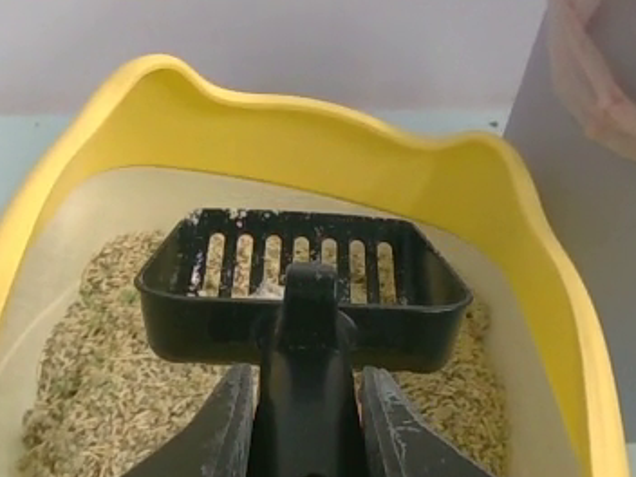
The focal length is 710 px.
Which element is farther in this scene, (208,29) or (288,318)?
(208,29)

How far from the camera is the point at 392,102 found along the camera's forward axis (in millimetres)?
843

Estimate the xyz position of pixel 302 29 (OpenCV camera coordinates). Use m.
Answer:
(-0.015, -0.208, 0.721)

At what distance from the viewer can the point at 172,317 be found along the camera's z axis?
197 millimetres

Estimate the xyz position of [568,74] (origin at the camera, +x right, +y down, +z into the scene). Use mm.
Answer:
(128, -83, 365)

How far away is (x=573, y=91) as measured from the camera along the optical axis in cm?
36.3

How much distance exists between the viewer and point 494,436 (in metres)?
0.362

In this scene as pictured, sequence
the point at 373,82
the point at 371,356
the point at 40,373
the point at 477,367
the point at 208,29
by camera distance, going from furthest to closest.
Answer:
the point at 373,82
the point at 208,29
the point at 477,367
the point at 40,373
the point at 371,356

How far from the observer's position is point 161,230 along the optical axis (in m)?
0.445

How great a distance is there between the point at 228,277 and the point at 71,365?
15.2cm

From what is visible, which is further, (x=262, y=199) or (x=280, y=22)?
(x=280, y=22)

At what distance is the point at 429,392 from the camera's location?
377 mm

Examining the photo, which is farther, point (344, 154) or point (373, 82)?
point (373, 82)

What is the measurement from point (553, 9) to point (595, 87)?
0.053 meters

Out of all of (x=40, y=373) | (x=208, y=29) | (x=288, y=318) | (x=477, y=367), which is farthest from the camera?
(x=208, y=29)

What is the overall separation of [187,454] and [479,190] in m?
0.325

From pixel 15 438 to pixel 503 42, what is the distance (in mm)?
741

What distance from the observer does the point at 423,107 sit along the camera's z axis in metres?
0.869

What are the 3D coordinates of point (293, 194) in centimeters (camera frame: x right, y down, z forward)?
(-1.5, -2.7, 44.6)

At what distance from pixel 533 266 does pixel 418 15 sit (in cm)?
51.2

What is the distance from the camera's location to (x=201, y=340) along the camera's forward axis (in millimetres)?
199

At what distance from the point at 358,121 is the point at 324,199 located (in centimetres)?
6.8

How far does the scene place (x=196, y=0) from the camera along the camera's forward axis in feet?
2.117
